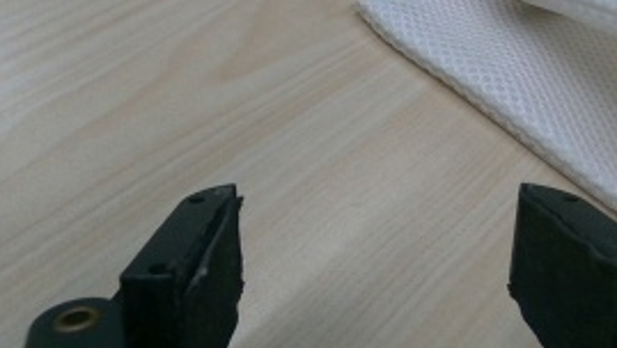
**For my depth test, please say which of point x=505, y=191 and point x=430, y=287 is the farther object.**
point x=505, y=191

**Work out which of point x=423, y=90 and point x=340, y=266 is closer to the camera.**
point x=340, y=266

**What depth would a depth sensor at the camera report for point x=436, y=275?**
about 0.162 m

